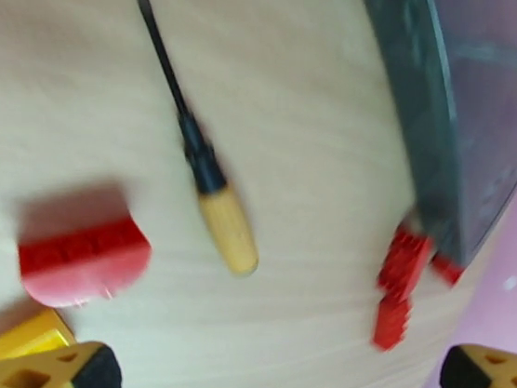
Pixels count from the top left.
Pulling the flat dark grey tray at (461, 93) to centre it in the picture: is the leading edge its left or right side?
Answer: left
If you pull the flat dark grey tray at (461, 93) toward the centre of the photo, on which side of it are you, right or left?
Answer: left
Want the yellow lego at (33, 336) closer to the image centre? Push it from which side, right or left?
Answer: left
